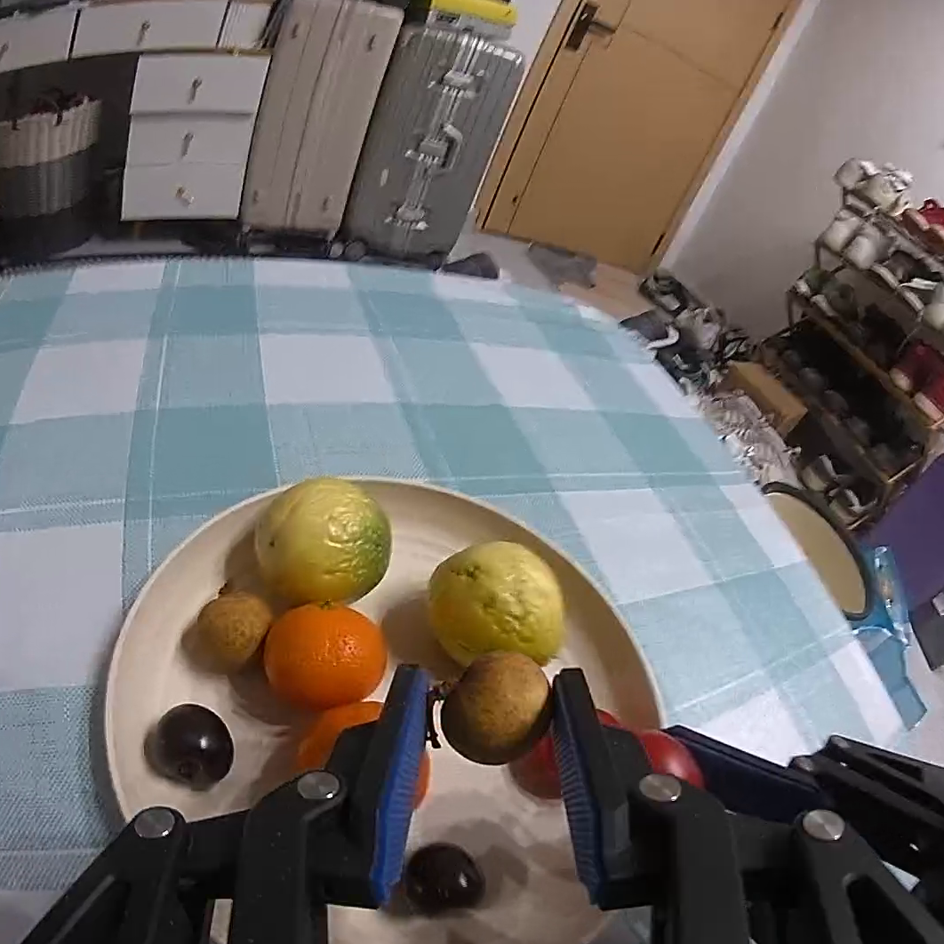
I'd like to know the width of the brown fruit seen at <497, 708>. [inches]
~0.9 in

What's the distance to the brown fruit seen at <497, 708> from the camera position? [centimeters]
~11.4 cm

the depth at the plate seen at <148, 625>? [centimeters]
~15.8 cm

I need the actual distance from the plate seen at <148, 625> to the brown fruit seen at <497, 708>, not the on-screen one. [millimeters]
~126 mm

